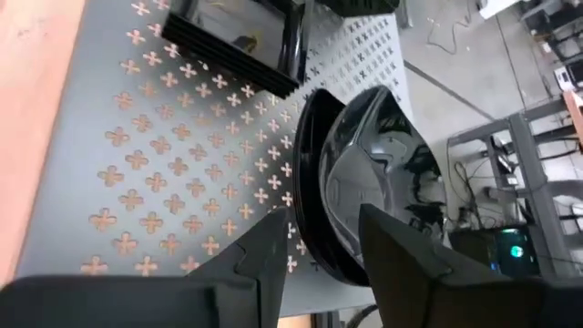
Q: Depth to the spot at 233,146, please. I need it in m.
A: Roughly 0.144 metres.
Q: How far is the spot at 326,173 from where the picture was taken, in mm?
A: The depth is 132 millimetres.
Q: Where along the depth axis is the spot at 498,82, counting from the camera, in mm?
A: 3555 millimetres.
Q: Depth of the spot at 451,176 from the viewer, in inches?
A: That's 90.8 inches.
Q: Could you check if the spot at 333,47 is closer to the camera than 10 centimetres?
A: Nope
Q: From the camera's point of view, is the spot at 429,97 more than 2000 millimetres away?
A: Yep
